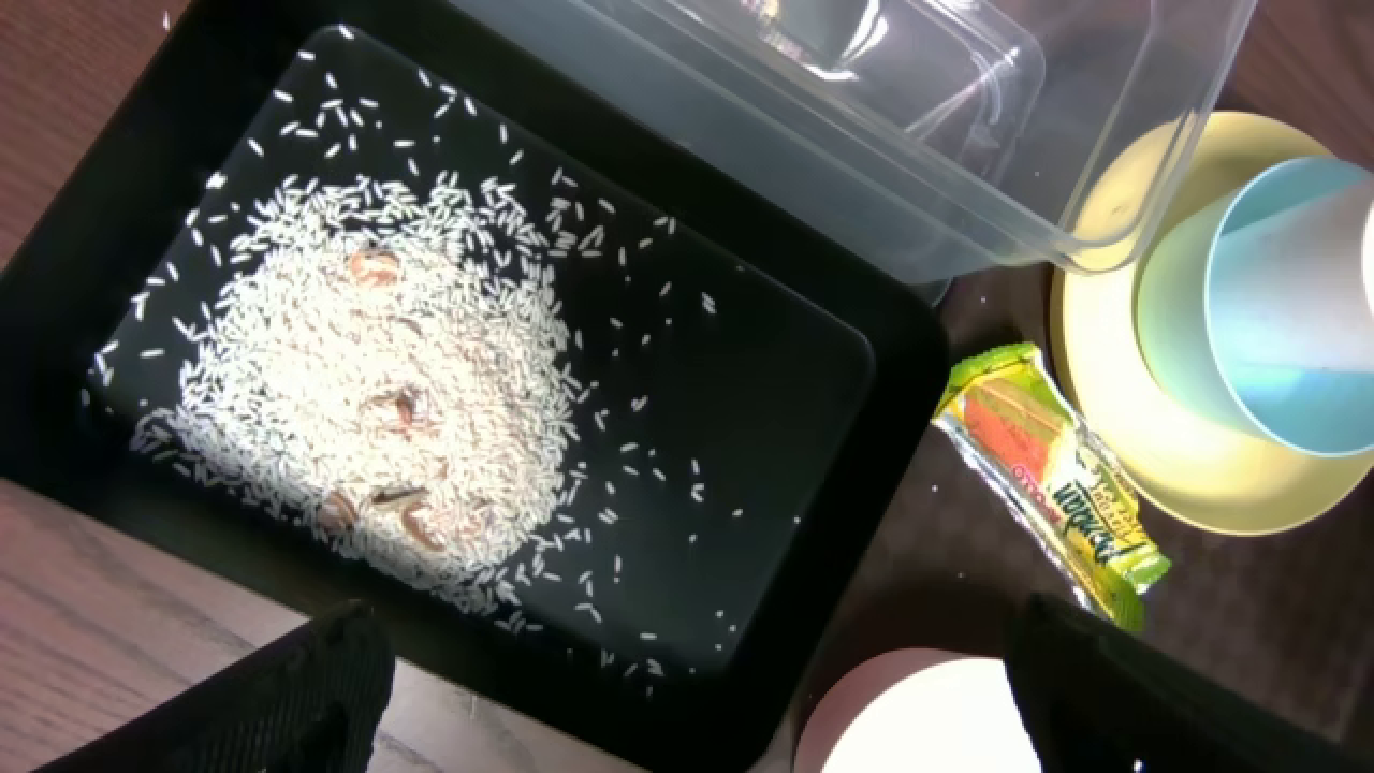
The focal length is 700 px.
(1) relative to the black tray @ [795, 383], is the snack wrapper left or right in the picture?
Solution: right
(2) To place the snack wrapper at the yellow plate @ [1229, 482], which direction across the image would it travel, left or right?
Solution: right
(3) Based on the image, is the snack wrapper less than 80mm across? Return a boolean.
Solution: True
